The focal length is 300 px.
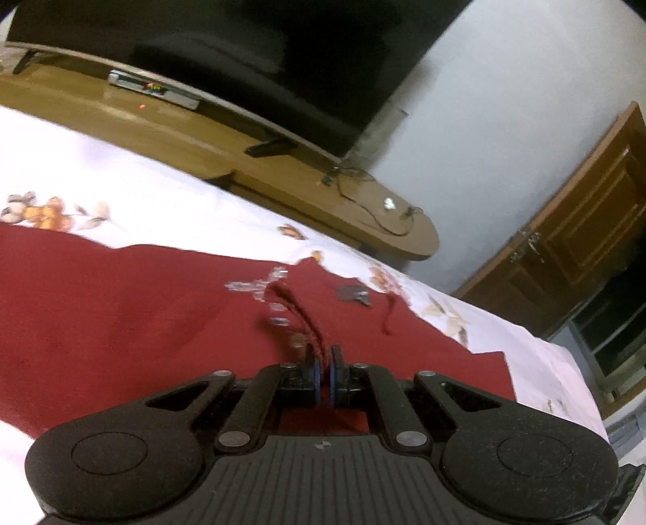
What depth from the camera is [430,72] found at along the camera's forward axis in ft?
2.434

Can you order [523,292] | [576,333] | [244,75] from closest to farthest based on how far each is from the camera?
[244,75], [523,292], [576,333]

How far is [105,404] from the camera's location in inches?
4.35

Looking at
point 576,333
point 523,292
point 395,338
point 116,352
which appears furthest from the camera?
point 576,333

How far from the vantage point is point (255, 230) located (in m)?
0.285

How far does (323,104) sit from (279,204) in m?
0.268

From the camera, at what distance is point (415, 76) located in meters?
0.756

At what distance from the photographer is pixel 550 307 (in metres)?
1.392

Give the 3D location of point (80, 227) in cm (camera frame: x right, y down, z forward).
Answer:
(-17.7, -3.8, 16.2)

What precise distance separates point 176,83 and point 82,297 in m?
0.634

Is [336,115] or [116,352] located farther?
[336,115]

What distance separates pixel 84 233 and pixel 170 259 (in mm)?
72

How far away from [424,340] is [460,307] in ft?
0.601

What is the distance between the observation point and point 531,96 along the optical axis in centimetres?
75.3

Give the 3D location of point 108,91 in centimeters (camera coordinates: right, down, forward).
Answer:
(-52.2, -45.3, 47.2)

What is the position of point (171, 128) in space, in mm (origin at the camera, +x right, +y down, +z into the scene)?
(-321, -319, 517)

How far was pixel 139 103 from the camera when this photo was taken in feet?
1.675

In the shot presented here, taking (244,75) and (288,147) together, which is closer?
(244,75)

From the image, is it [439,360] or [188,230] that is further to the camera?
[439,360]

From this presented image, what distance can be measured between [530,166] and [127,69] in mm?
1413

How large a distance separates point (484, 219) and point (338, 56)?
3.058 feet

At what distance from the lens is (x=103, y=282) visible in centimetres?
15.0

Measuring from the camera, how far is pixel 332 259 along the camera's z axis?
32.3 cm
